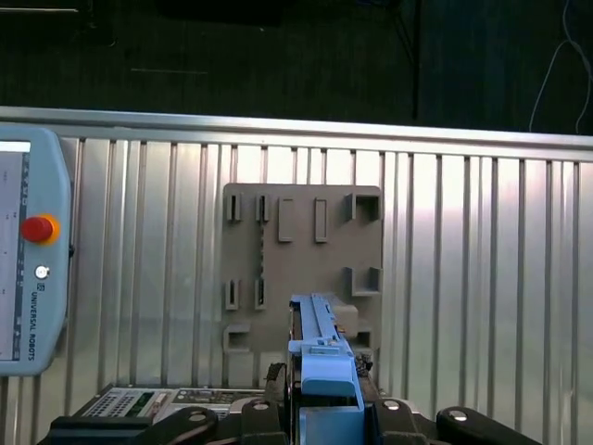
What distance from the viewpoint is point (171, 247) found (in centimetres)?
47.5

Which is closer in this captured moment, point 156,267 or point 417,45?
point 156,267

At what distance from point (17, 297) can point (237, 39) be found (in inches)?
45.37

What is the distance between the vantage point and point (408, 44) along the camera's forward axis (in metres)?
1.232

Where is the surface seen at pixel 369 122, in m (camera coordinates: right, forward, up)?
(0.266, 1.317, 0.376)

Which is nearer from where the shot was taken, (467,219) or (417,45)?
(467,219)

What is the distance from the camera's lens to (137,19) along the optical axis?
4.194 feet

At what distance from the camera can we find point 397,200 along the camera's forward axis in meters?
0.496

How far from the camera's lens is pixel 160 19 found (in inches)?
50.53

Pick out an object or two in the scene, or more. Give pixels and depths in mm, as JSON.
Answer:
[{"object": "teach pendant", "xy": [29, 269], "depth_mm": 425}, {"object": "grey fixture plate", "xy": [300, 269], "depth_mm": 476}]

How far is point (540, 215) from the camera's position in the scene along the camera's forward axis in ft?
1.663

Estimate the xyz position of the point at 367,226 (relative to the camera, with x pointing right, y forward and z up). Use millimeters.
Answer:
(95, 483, 1)

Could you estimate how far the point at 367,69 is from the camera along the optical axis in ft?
4.320

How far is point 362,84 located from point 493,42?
528 millimetres

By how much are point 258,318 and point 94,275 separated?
218 millimetres

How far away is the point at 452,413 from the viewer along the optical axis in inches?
4.32

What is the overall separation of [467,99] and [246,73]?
0.812 meters
